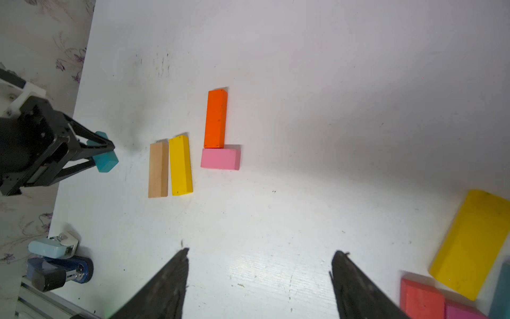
Q1. The blue stapler located at (60, 270): how far above or below the gripper axis, as the wrist camera sees it?
A) up: 0.208 m
B) down: 0.208 m
A1. B)

Q2. Left of the end effector or right of it, where's the blue stapler located at (60, 270)?
A) left
B) right
A2. A)

Q3. How much farther forward along the approach axis is the blue stapler located at (60, 270) than the fingertips?
A) 0.068 m
B) 0.247 m
C) 0.129 m
A3. C)

